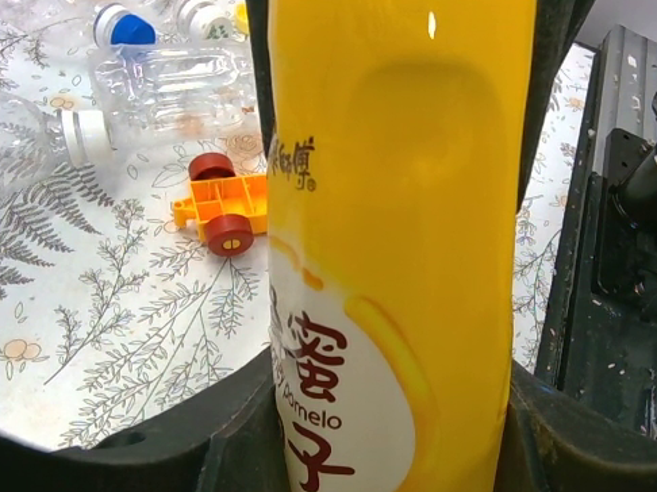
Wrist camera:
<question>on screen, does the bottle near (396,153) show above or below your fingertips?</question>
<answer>Above</answer>
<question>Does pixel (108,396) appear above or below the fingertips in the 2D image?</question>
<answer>Below</answer>
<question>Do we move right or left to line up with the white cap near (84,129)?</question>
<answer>Left</answer>
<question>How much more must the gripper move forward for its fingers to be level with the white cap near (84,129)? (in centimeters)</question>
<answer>16.7 cm</answer>
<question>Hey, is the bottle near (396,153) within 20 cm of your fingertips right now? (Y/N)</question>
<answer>Y</answer>
